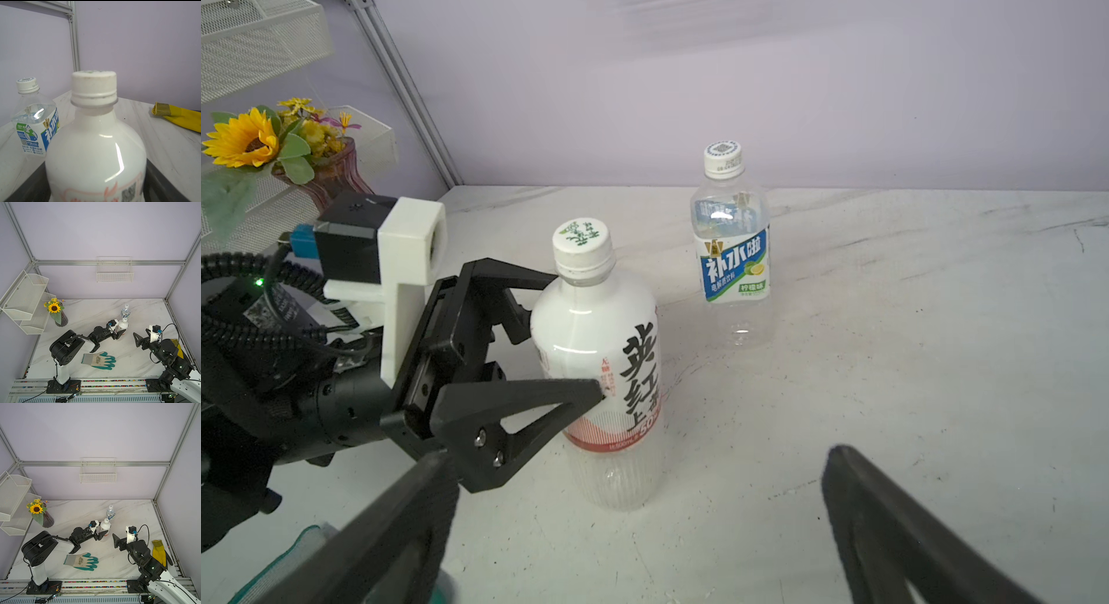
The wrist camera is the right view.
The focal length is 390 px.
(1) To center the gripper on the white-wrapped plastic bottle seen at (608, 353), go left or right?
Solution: left
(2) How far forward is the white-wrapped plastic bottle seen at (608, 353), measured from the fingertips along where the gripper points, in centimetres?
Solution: 9.6
